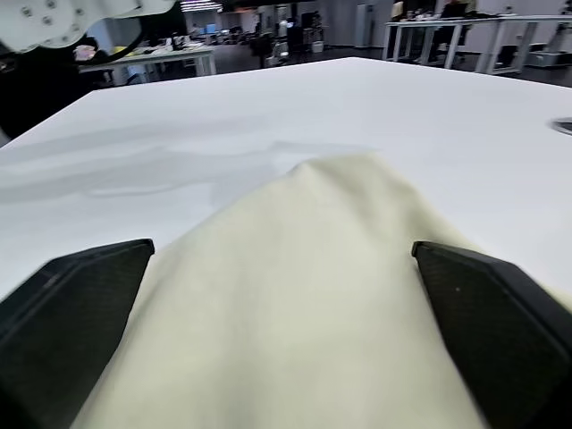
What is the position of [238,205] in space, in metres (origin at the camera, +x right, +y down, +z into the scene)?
(-0.025, -0.013, 0.144)

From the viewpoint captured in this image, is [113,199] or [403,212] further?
[113,199]

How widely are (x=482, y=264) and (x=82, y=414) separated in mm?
108

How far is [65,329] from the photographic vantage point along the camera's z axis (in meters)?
0.060

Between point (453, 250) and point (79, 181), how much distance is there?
27.0 cm

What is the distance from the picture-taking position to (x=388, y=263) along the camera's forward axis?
0.338ft

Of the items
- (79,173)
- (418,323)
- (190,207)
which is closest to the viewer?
(418,323)

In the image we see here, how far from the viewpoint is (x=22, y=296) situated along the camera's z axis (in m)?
0.055

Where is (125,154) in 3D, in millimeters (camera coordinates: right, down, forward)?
(-163, -77, 278)

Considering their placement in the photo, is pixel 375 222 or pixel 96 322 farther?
pixel 375 222

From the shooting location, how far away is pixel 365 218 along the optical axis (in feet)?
0.412

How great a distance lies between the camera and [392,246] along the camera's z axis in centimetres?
11.0

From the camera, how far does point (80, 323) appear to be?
0.214 ft

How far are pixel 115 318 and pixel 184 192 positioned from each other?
13.2cm

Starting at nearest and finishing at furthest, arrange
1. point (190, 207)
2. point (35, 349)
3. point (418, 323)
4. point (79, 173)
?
point (35, 349) < point (418, 323) < point (190, 207) < point (79, 173)

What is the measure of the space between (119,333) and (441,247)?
102 mm

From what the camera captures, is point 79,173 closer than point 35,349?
No

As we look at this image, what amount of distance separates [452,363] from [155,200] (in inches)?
7.43

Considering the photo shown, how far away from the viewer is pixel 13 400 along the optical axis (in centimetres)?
4.7

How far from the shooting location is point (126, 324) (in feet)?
0.295

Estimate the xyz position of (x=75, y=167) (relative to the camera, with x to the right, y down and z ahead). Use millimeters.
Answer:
(-198, -58, 256)

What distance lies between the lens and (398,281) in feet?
0.316
